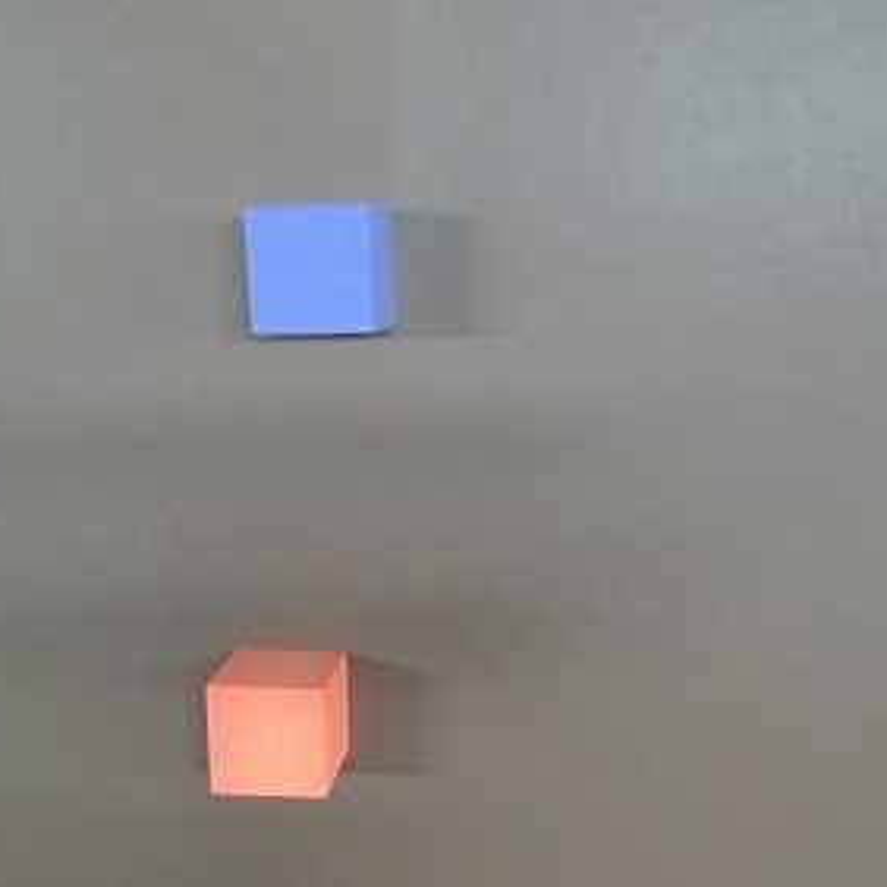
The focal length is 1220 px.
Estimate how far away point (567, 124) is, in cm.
60.7
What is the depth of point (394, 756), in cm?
69.0
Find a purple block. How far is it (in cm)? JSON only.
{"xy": [319, 272], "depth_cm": 56.9}
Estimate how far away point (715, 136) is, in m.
0.605
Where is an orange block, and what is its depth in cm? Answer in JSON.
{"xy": [278, 721], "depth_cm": 62.7}
